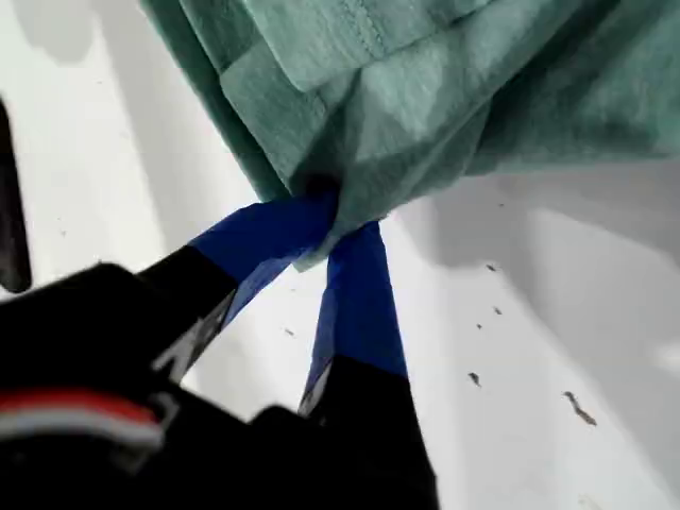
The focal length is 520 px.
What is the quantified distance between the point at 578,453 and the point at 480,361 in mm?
43

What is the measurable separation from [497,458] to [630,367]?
0.072m

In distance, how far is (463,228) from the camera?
180 millimetres

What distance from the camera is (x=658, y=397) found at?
15.4cm

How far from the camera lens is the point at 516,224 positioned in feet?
0.547

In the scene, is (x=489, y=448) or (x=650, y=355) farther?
(x=489, y=448)

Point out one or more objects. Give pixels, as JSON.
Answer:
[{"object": "cloth", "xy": [425, 96]}]

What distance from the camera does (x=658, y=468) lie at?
16.1 centimetres

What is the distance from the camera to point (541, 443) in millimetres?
189

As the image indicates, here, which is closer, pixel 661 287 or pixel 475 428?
pixel 661 287

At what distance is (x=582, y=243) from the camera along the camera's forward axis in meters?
0.155

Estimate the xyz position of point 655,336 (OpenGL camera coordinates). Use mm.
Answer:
(89, -23, -148)

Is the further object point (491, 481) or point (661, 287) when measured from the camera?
point (491, 481)

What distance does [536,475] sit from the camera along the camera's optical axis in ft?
0.643

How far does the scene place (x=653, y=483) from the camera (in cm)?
16.4

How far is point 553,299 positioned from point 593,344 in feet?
0.058

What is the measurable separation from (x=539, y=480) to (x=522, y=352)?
5.4cm

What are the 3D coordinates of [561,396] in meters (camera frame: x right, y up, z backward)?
(0.075, -0.048, -0.176)
